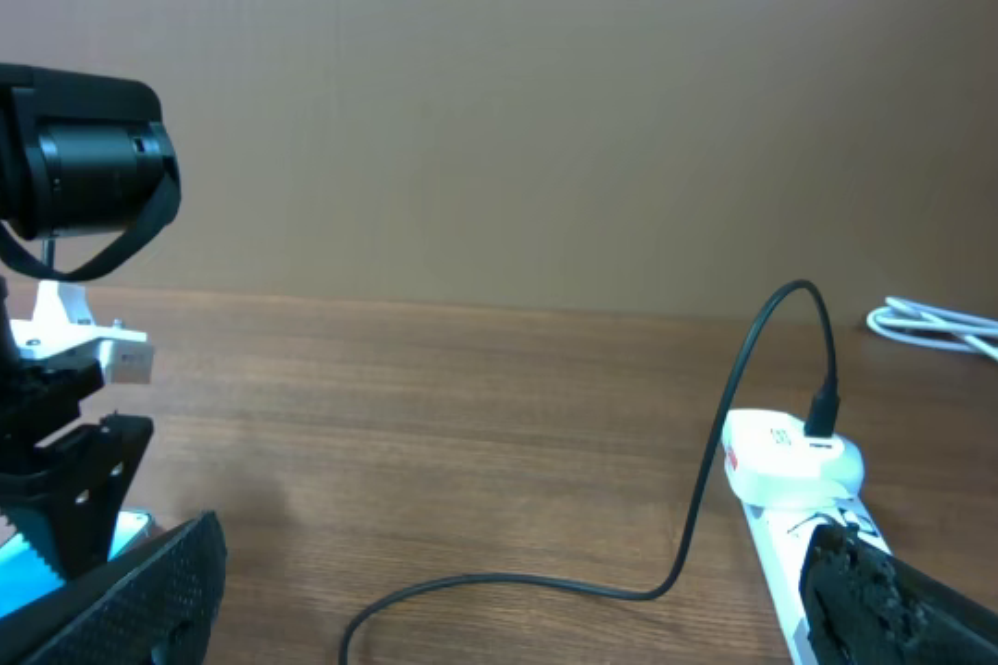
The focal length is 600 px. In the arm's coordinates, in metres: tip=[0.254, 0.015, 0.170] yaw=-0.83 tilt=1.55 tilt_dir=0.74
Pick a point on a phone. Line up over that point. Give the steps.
Phone: pixel (10, 580)
Where the gripper would land: below the picture
Gap right in the picture ≈ -0.253 m
Gap up in the picture ≈ 0.146 m
Picture right, in the arm's axes = (cos(yaw), sin(yaw)) = (cos(-0.83), sin(-0.83)) = (0.675, -0.738)
Picture up, in the arm's axes = (-sin(yaw), cos(yaw)) = (0.738, 0.675)
Move = gap right × picture right + gap up × picture up = -0.253 × (0.675, -0.738) + 0.146 × (0.738, 0.675) = (-0.063, 0.285) m
Goal = tip + move = (0.254, 0.015) + (-0.063, 0.285) = (0.191, 0.300) m
Distance to move = √((-0.063)² + 0.285²) = 0.292 m
Lined up already (within 0.02 m)? 0.292 ≥ 0.02, so no
